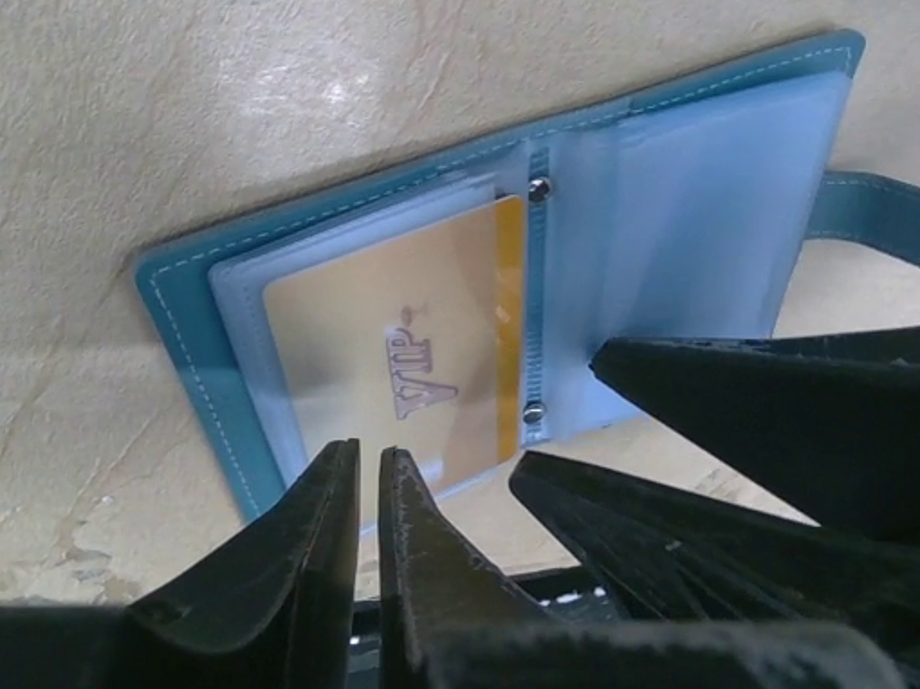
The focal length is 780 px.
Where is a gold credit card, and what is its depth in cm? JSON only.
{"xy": [395, 320], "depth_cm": 16.4}
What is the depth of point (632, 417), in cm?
22.3
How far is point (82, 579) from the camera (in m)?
0.19
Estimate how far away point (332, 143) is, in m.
0.14
